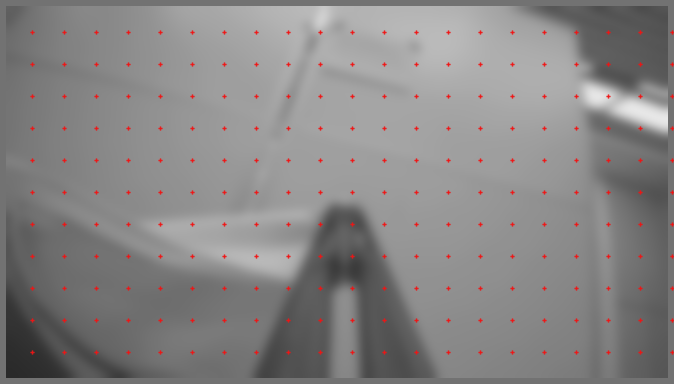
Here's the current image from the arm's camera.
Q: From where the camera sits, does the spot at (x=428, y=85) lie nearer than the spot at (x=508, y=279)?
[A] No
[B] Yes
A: [A]
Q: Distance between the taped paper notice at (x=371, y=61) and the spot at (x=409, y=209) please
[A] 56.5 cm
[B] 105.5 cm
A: [A]
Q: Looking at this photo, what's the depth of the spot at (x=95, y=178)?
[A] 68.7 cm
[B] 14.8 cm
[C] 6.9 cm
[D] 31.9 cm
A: [A]
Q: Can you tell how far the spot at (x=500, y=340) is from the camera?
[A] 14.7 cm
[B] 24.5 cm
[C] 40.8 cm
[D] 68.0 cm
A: [D]
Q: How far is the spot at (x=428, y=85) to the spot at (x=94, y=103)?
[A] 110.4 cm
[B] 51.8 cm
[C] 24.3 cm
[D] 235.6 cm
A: [A]
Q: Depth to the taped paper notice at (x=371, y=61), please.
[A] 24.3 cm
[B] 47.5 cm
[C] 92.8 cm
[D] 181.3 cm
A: [C]
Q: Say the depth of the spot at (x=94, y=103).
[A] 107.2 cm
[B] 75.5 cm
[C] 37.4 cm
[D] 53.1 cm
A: [B]
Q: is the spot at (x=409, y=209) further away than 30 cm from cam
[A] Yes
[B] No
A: [A]
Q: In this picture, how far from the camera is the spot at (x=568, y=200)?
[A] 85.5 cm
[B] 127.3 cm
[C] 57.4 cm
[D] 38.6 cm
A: [A]
